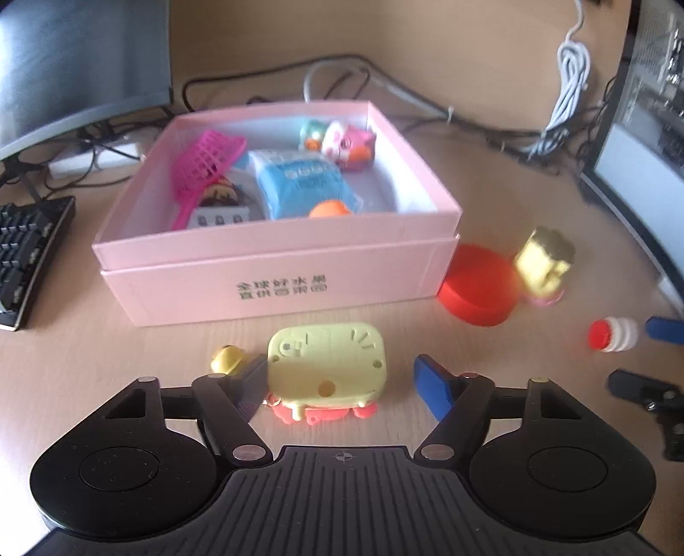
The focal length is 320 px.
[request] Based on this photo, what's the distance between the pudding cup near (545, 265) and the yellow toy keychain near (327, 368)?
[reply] 16.3 centimetres.
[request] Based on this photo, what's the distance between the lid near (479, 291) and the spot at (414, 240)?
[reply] 6.4 centimetres.
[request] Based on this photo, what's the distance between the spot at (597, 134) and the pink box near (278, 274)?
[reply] 45.7 centimetres.
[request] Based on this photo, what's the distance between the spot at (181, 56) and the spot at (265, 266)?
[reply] 34.1 centimetres.
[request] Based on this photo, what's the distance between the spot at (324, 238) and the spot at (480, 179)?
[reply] 25.6 centimetres.
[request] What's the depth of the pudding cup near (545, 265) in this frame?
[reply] 18.7 centimetres.
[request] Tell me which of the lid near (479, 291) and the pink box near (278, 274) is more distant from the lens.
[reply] The lid.
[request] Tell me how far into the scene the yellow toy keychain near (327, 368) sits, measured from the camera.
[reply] 12.6 centimetres.
